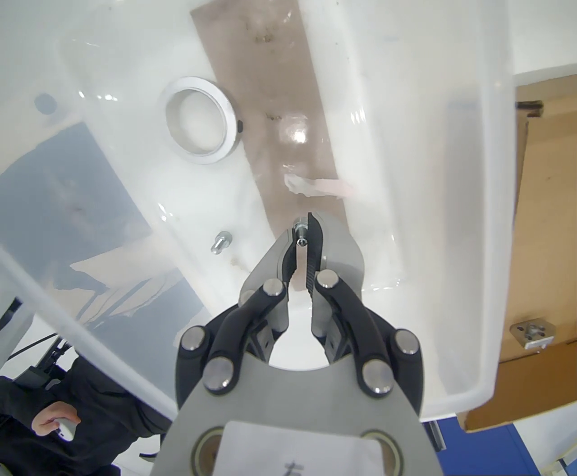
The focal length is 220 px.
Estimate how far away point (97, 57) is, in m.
0.118
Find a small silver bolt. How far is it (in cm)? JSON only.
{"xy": [223, 240], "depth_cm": 17.4}
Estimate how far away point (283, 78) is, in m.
0.127
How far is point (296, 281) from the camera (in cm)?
20.1
